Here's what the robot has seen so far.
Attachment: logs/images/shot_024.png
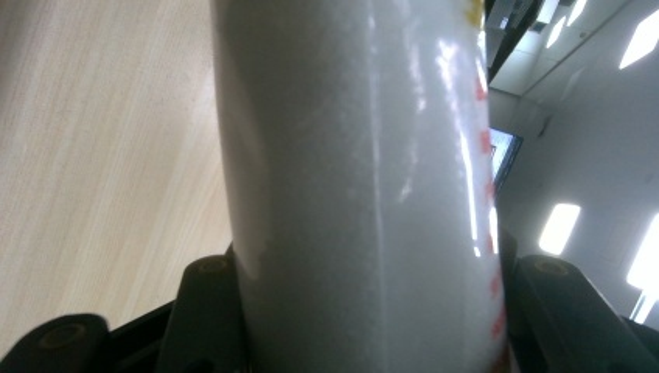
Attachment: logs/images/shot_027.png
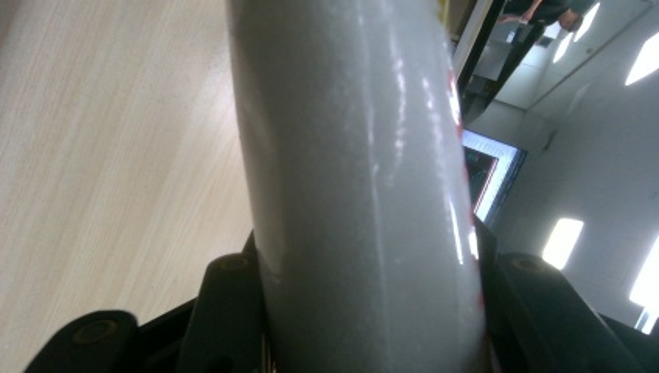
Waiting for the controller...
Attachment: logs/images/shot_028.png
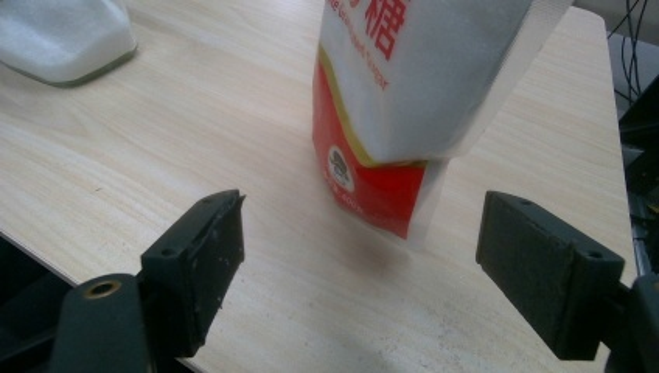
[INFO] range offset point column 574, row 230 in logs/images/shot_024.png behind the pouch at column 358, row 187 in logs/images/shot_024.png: 3.032 m.
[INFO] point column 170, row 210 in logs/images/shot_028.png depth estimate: 0.174 m.
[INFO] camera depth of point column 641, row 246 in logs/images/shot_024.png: 2.558 m.
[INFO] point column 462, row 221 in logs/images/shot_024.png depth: 0.060 m.
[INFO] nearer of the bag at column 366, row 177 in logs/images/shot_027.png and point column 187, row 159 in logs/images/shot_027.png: The bag at column 366, row 177 in logs/images/shot_027.png.
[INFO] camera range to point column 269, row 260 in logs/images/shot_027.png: 0.066 m.
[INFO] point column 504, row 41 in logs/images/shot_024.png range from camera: 3.647 m.
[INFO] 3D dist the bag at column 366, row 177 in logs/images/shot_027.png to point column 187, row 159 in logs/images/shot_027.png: 0.250 m.
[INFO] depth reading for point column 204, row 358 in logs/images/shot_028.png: 0.132 m.
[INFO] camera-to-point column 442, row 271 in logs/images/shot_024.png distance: 0.060 m.
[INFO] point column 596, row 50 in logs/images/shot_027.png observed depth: 3.641 m.
